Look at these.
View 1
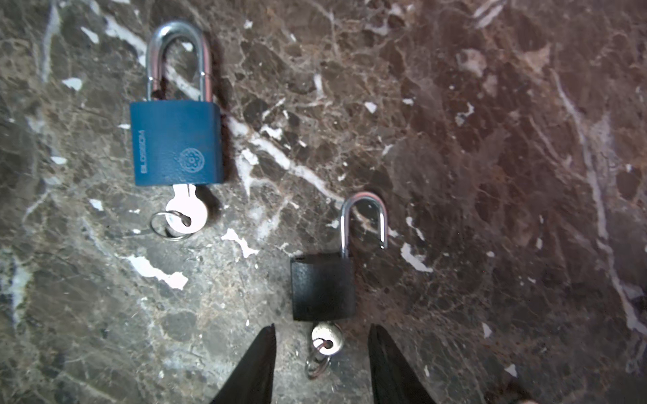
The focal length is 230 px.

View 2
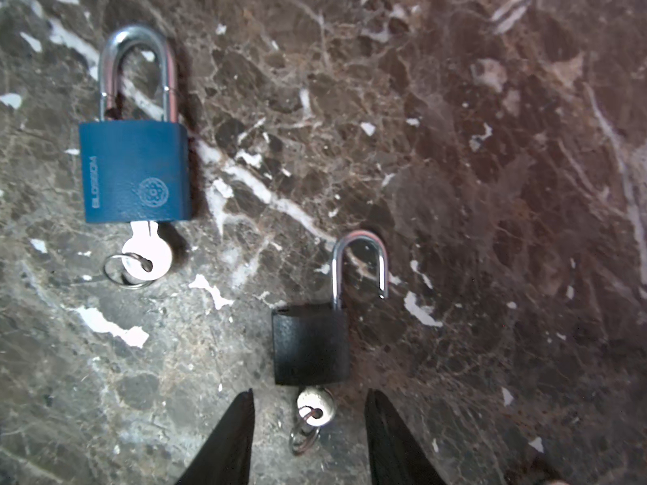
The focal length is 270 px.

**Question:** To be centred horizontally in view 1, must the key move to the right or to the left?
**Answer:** Right

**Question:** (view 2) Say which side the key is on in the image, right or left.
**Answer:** Left

